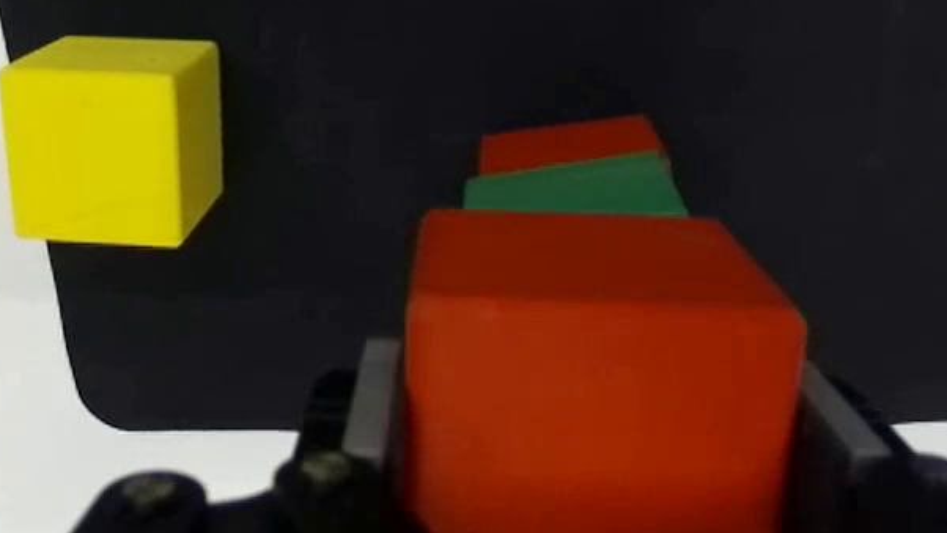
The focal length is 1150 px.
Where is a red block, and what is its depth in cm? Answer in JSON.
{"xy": [604, 400], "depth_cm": 15.1}
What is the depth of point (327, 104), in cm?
34.9
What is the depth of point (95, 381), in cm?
39.9
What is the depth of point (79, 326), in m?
0.39
